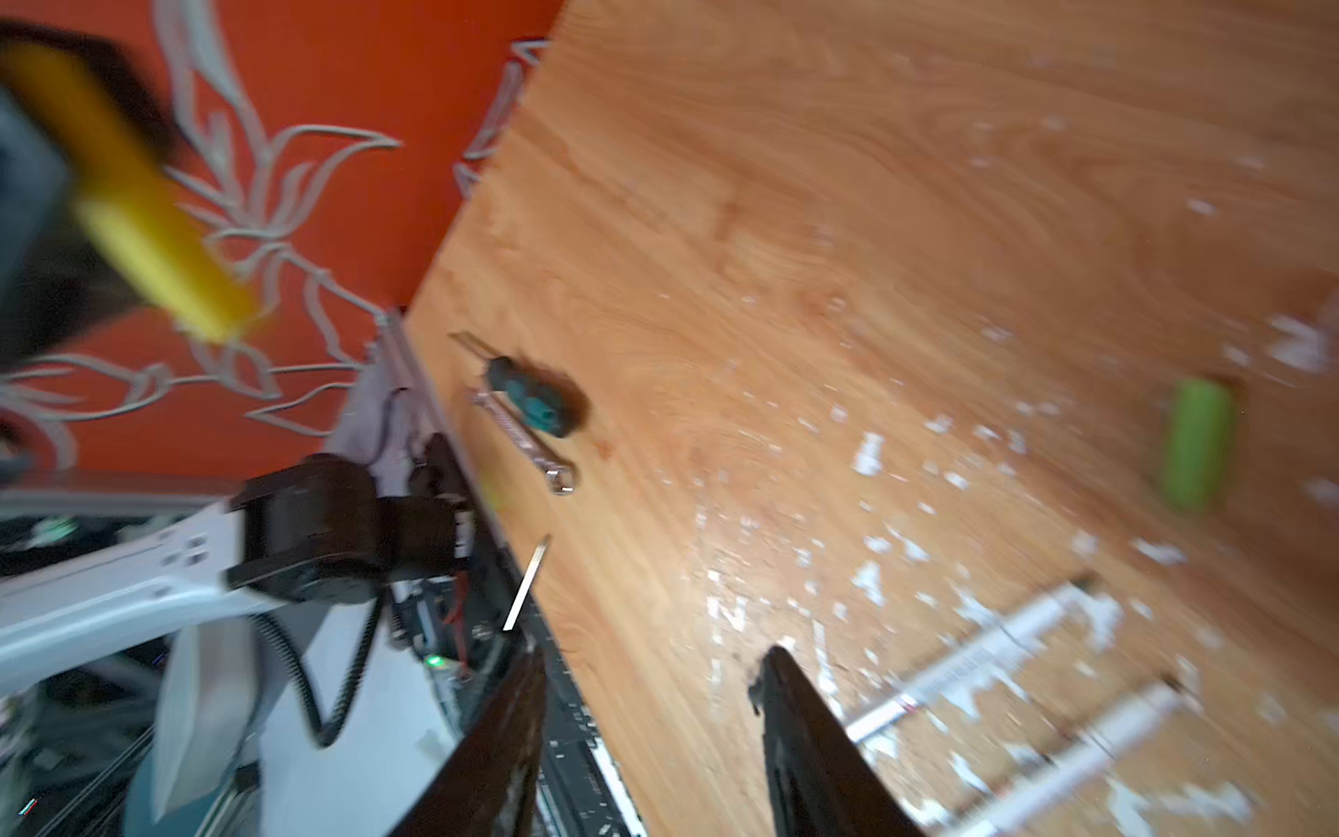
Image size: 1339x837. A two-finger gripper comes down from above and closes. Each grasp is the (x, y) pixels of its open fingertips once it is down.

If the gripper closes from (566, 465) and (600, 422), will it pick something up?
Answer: No

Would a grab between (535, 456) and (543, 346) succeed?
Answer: Yes

